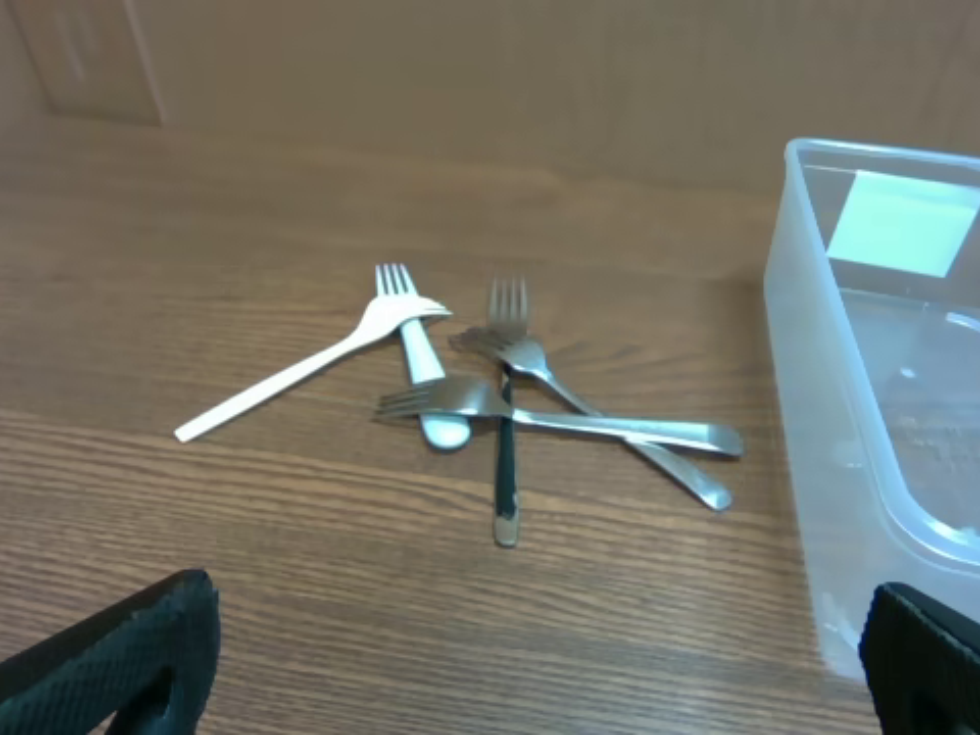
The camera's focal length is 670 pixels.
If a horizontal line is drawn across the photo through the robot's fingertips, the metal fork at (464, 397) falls above it.
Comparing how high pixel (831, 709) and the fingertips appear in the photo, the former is lower.
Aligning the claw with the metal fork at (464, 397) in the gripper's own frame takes 0.04 m left and 0.09 m down.
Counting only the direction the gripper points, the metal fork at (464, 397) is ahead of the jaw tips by 0.22 m.
